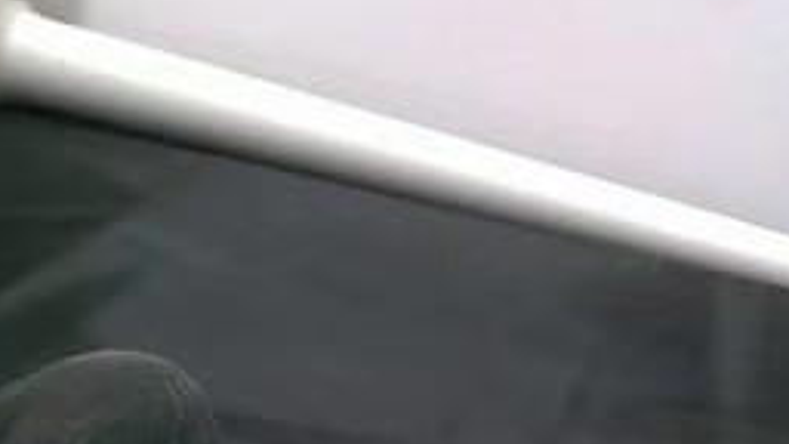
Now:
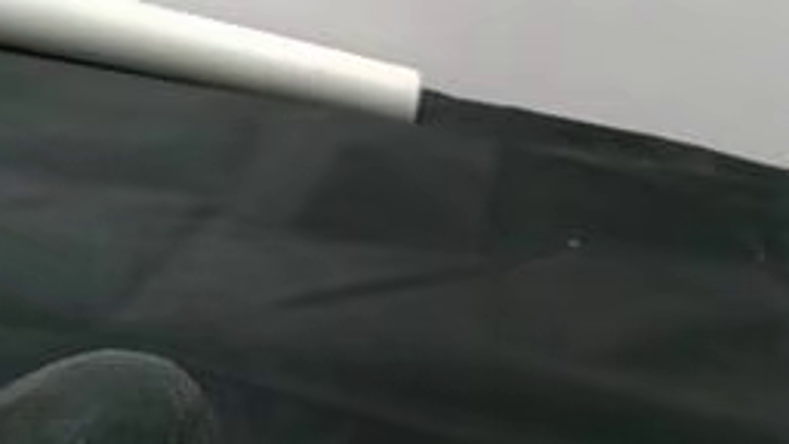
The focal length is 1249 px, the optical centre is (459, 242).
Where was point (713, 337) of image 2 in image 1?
out of view
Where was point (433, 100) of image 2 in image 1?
out of view
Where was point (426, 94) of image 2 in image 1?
out of view
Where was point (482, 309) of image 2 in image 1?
out of view
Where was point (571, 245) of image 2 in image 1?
out of view
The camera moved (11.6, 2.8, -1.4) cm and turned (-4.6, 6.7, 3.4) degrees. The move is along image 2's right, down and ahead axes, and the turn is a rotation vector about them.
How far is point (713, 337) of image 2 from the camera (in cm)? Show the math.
In image 1: out of view, so can't triangulate
Estimated depth ≈ 41.5 cm
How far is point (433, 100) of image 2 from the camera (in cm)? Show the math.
In image 1: out of view, so can't triangulate
Estimated depth ≈ 59.4 cm
